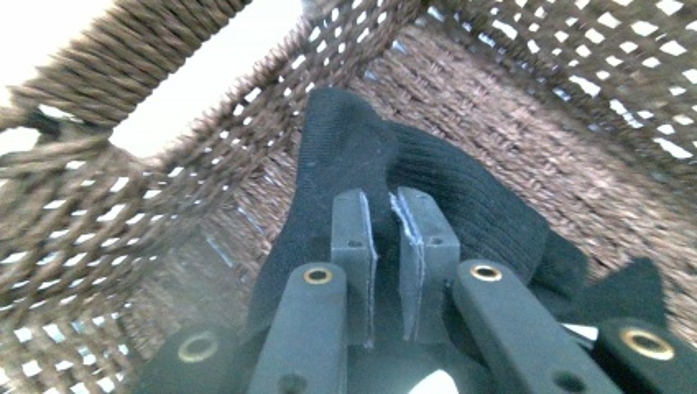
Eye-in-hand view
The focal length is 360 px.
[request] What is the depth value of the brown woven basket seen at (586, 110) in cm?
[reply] 18.2
